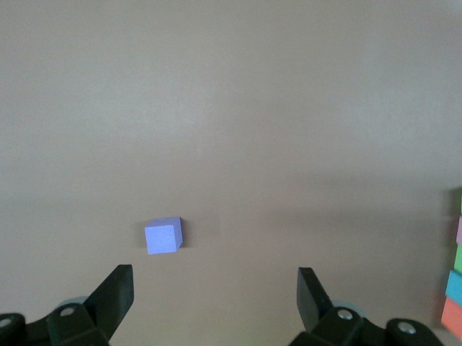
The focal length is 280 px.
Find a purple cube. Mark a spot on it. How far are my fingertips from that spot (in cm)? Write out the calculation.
Where the fingertips would meet: pixel (215, 281), depth ≈ 16.4 cm
Purple cube: pixel (164, 237), depth ≈ 57.1 cm
Forward = object depth − fingertip depth = 57.1 − 16.4 = 40.7 cm
Right of the fingertips ≈ -13.1 cm
Down from the fingertips ≈ 6.3 cm
Straight-line distance = √(forward² + right² + down²) = √(40.7² + (-13.1)² + 6.3²) = 43.2 cm
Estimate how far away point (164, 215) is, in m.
0.624
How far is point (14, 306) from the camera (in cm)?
66.6
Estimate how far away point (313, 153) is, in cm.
59.5
